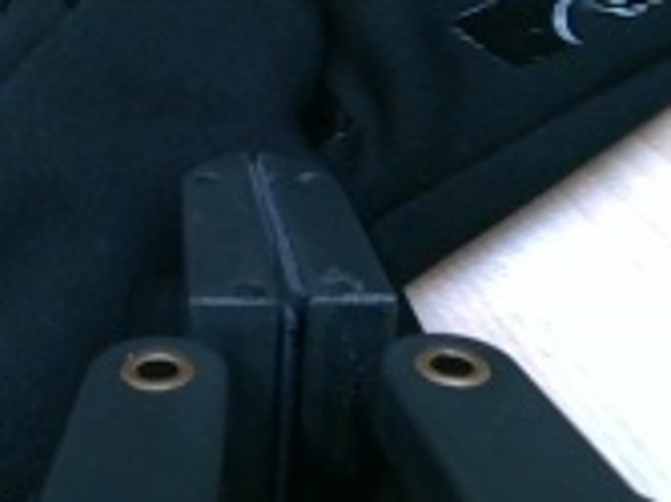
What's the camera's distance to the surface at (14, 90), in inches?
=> 4 in
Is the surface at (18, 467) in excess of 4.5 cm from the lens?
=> yes
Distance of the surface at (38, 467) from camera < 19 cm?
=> yes
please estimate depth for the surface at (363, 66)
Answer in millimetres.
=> 115 mm
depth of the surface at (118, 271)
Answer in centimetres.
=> 9 cm
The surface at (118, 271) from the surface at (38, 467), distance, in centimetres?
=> 2 cm
